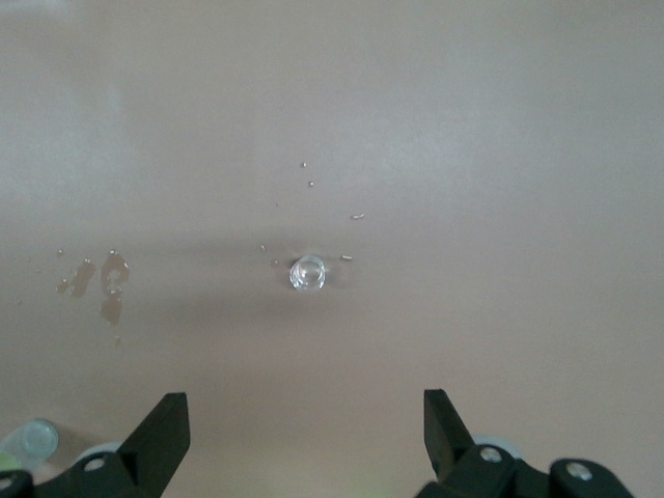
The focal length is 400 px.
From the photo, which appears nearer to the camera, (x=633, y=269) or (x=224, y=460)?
(x=633, y=269)

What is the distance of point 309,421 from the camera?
2.247 feet

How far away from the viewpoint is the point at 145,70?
1.976ft

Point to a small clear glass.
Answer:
(309, 272)

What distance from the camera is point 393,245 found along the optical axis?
63.9 cm

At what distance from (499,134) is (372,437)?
53.9 centimetres

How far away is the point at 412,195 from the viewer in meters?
0.628

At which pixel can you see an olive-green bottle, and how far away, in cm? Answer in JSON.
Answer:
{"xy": [29, 440], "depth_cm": 66.2}

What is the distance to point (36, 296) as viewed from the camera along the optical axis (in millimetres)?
657

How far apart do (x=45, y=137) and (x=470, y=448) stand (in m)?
0.741

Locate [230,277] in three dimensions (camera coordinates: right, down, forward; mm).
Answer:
(-167, 44, 648)

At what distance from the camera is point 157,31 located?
1.949 ft

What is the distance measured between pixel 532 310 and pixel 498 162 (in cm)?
24.7

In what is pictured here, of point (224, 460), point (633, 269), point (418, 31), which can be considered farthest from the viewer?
point (224, 460)

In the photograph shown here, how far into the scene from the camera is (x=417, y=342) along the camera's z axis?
662mm

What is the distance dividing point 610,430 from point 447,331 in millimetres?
336

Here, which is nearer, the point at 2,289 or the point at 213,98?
the point at 213,98

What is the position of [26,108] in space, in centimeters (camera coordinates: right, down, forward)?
(-47.4, -21.9, 61.3)

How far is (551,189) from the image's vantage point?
62.3cm
